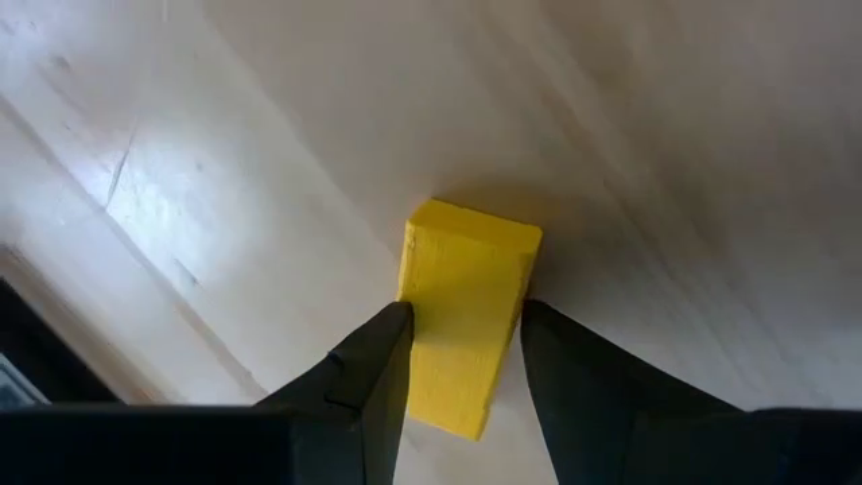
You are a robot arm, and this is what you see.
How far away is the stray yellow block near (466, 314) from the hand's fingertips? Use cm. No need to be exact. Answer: ~1 centimeter
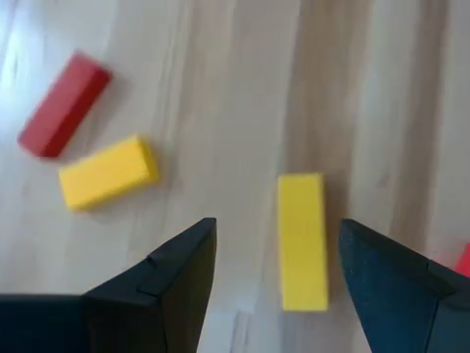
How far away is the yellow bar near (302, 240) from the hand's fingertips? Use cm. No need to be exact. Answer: ~6 centimeters
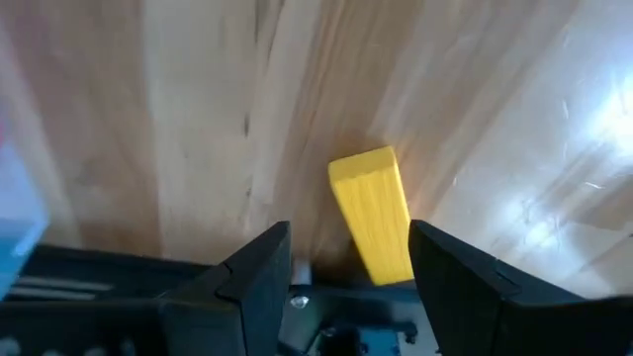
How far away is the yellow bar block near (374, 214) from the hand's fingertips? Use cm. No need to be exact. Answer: ~5 centimeters
